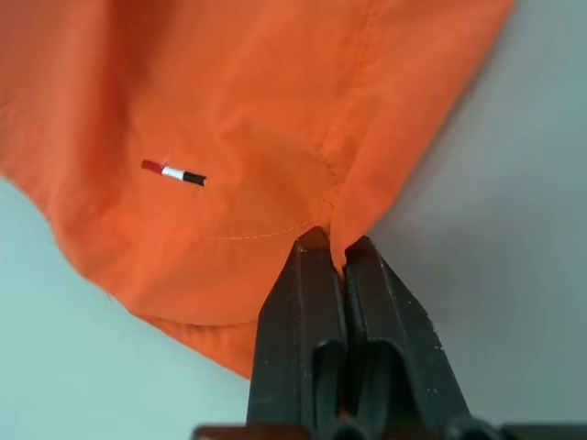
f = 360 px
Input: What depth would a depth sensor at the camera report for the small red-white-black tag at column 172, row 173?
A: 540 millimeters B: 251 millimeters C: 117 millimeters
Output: C: 117 millimeters
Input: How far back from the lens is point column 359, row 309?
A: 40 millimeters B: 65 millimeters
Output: B: 65 millimeters
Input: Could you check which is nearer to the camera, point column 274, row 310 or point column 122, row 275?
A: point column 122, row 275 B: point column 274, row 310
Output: B: point column 274, row 310
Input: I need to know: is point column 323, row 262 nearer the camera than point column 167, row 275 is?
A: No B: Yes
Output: B: Yes
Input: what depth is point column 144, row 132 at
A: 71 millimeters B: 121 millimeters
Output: B: 121 millimeters
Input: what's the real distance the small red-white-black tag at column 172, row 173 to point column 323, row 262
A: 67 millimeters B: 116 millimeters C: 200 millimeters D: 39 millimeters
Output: A: 67 millimeters
